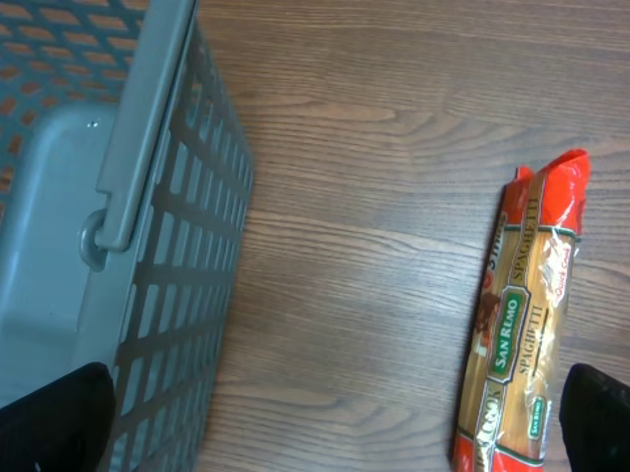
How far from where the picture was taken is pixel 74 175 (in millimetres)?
453

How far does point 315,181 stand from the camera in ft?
1.40

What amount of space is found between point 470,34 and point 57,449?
0.48 meters

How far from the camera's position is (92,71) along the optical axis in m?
0.38

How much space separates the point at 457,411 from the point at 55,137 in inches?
19.27

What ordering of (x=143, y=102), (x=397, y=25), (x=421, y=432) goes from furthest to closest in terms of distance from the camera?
1. (x=397, y=25)
2. (x=421, y=432)
3. (x=143, y=102)

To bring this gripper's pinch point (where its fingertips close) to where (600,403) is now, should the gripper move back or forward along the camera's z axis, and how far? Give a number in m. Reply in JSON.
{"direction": "back", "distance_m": 0.022}

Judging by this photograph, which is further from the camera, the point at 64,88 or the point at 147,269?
the point at 64,88

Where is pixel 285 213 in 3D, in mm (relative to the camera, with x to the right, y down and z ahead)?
(-29, -23, 426)

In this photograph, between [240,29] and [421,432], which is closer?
[421,432]

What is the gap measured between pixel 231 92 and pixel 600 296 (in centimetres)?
41.2

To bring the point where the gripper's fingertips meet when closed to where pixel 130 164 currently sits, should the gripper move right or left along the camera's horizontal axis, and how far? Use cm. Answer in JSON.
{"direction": "left", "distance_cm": 7.3}

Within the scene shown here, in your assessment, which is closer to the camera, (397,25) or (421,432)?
(421,432)

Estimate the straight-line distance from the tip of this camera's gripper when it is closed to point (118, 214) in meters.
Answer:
0.11

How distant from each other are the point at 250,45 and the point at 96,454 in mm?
446

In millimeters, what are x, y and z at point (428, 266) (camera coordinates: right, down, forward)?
(108, 29, 401)

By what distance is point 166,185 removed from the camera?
0.661ft

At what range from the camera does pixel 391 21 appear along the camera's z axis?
1.441 feet

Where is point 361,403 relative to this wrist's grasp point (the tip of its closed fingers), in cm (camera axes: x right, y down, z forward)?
(4.1, 12.1, 29.8)

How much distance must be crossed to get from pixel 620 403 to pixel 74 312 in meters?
0.47

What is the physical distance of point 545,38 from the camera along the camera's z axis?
417mm

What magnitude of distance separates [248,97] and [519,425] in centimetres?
39.0

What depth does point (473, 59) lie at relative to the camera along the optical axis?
0.42 metres

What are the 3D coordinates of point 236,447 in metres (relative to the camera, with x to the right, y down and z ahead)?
(-0.073, 0.200, 0.402)

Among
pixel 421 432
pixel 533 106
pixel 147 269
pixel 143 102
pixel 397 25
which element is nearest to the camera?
pixel 143 102

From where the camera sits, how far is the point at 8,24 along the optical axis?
31.8 cm

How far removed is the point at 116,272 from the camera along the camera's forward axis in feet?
0.55
